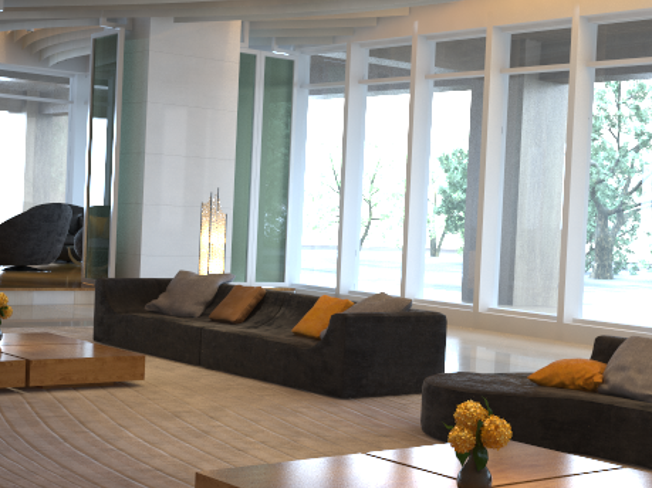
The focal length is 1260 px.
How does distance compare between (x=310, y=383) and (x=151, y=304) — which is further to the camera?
(x=151, y=304)

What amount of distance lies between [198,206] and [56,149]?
25.8 feet

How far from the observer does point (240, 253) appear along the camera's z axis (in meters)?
17.3

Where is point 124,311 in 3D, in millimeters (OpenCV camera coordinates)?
(-1704, 582, 11223)

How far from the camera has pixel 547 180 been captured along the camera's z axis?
13.9m

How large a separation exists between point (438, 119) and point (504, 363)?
5173 mm

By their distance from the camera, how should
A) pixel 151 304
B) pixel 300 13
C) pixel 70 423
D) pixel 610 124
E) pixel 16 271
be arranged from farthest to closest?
1. pixel 16 271
2. pixel 300 13
3. pixel 610 124
4. pixel 151 304
5. pixel 70 423

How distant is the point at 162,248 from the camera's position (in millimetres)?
16112

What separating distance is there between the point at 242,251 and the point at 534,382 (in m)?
10.5

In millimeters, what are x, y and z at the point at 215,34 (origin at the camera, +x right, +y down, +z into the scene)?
(-1369, -2646, 16387)

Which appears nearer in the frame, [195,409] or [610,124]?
[195,409]

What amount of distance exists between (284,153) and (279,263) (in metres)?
1.51

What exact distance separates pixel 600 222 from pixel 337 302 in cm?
466

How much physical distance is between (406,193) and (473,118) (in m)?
1.33

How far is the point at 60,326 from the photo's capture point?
1285 cm

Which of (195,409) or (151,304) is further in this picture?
(151,304)

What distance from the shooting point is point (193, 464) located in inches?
245

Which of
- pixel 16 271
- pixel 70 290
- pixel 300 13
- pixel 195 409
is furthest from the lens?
pixel 16 271

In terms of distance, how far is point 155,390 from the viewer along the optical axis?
28.4ft

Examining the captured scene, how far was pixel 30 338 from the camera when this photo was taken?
9674 mm

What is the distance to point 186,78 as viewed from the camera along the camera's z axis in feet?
53.1

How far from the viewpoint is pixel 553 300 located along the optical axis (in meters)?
13.8

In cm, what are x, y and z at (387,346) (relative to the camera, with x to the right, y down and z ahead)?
(42, 70, 863)
